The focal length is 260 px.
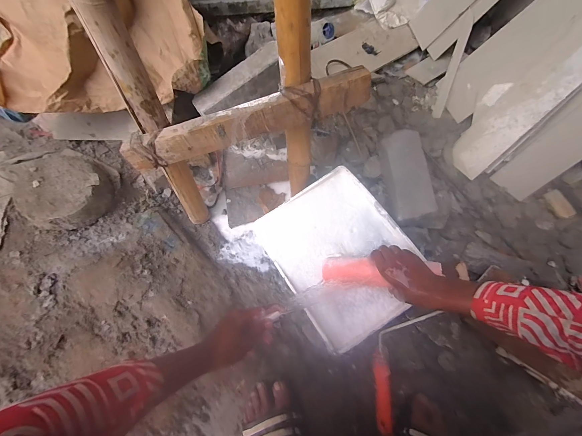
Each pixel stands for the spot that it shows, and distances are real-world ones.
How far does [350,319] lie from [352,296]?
5.0 cm

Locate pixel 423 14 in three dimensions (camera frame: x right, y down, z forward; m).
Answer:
(0.441, -0.675, 0.870)

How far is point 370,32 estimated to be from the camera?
2.876 ft

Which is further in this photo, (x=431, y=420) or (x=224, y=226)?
(x=224, y=226)

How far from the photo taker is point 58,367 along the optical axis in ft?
2.160

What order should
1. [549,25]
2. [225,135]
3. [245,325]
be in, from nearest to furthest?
[245,325], [225,135], [549,25]

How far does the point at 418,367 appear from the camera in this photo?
1.988 ft

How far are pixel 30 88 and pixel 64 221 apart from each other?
0.325m

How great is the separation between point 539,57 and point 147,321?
1115 mm

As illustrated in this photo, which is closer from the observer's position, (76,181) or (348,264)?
(348,264)

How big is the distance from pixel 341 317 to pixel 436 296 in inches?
8.73

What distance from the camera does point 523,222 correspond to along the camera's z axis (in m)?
0.721

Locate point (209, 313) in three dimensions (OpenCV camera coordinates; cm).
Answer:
(-18.9, 22.2, 60.7)

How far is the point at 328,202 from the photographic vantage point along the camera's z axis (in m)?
0.672

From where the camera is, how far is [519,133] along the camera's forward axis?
0.638 metres

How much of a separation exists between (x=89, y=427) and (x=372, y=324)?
1.612 feet

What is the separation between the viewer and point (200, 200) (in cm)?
68.5

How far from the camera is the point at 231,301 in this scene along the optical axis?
2.087ft

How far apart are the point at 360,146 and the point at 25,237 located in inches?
37.21

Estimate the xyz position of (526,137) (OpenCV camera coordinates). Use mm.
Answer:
(583, -198, 649)

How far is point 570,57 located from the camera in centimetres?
57.8

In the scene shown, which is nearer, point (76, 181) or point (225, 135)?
point (225, 135)

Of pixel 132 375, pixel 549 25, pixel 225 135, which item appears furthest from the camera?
pixel 549 25
